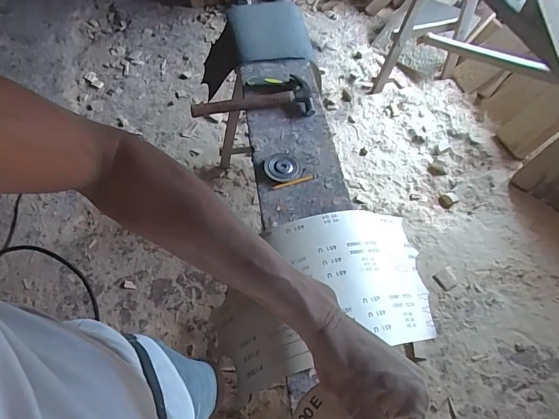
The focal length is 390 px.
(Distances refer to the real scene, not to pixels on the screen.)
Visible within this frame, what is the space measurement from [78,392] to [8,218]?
5.639 ft

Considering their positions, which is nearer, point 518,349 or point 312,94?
point 312,94

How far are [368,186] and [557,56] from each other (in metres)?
0.85

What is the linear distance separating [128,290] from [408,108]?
1.66 metres

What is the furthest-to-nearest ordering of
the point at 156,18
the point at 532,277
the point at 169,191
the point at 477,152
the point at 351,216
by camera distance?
1. the point at 156,18
2. the point at 477,152
3. the point at 532,277
4. the point at 351,216
5. the point at 169,191

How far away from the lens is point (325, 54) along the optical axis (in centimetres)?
235.7

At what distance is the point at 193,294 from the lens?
4.909 feet

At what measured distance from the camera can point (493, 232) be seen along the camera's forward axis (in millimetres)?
1645

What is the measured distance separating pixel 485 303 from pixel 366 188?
0.66 m

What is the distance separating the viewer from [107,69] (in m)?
2.16

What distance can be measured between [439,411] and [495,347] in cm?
30.7

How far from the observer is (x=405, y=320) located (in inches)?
32.69

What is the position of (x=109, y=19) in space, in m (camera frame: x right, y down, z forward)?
(-1.035, -1.156, 2.360)

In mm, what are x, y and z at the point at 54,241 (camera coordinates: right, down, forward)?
(-928, 133, 1599)

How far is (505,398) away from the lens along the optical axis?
4.279 feet

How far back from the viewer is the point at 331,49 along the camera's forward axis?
241.0 cm

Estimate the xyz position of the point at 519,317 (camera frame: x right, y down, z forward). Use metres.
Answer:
(0.866, 0.393, 1.437)

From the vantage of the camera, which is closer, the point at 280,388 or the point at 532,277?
the point at 280,388

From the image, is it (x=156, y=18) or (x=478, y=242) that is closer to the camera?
(x=478, y=242)

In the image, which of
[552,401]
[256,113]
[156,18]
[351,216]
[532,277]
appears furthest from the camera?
[156,18]

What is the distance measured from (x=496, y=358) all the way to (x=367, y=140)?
1.10 m

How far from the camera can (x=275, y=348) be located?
763 millimetres

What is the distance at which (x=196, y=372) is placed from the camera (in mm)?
627
